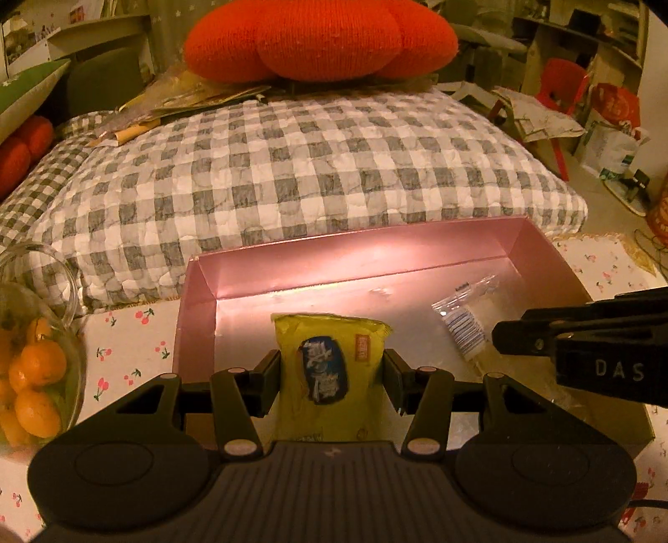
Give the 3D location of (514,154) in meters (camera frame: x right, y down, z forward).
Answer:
(0.179, -0.127, 0.246)

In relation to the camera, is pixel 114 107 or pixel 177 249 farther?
pixel 114 107

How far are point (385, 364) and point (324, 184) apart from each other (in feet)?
0.444

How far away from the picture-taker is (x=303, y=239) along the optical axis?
0.635ft

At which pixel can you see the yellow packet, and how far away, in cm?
(329, 363), 14.1 cm

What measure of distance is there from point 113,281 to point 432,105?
35.5 centimetres

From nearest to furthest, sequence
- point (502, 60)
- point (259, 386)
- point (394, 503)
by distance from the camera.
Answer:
point (394, 503) → point (259, 386) → point (502, 60)

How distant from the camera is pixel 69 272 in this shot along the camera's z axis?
181mm

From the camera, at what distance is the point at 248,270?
0.659ft

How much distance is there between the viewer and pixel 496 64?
1.375m

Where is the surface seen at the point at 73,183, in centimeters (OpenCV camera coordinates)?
(-25.4, -9.9, 21.4)

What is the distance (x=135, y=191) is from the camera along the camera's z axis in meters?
0.197

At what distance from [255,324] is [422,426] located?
0.154 metres

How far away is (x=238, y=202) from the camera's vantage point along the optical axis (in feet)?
0.681

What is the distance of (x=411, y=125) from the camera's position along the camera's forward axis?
24.5cm

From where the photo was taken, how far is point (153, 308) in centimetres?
21.1

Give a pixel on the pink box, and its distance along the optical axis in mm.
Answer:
[200, 287], 188 mm

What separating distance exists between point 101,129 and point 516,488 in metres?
0.481

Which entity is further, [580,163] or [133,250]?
[580,163]
